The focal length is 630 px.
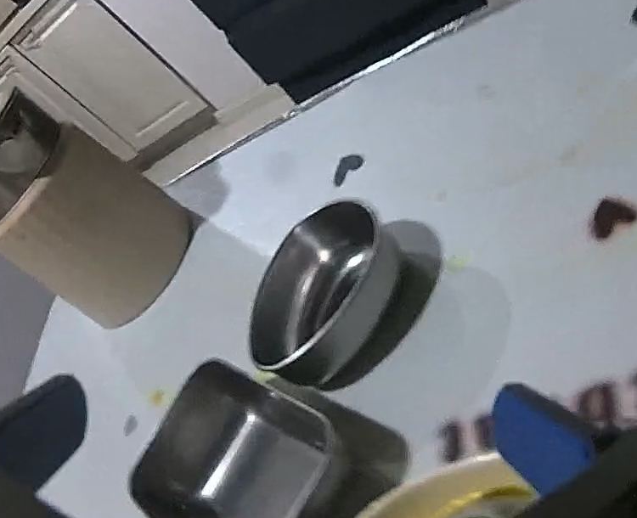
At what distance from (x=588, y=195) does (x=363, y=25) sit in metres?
0.557

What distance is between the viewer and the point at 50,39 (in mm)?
2336

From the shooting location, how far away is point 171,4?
2081 mm

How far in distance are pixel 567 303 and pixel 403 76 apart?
28.7cm

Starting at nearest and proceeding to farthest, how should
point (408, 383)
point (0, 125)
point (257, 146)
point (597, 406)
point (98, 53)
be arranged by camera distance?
point (597, 406), point (408, 383), point (0, 125), point (257, 146), point (98, 53)

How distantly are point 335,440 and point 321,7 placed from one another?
65.6 cm

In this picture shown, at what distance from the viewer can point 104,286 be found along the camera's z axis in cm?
55.2

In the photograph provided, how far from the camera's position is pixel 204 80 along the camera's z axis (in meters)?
2.351

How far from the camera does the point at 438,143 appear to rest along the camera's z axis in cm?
45.6

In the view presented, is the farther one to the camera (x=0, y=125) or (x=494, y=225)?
(x=0, y=125)

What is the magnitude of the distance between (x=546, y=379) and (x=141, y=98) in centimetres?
250.6

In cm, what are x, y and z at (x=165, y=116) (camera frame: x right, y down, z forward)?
(-64.7, -60.1, 261.9)

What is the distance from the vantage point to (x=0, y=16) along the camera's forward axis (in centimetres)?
269.8

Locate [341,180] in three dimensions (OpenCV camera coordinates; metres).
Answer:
(0.019, -0.062, 0.507)

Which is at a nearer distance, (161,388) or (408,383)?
(408,383)

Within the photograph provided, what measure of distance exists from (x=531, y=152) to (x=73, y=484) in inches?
17.91

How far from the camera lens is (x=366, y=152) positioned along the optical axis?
1.662 feet

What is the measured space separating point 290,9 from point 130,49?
175.0 centimetres

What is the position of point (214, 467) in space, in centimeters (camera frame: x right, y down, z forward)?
(-6.7, 13.6, 39.9)

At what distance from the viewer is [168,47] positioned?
7.344 feet

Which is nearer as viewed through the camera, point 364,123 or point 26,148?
point 26,148

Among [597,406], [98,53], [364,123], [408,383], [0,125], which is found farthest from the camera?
[98,53]

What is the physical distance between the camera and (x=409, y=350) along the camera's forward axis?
1.222ft
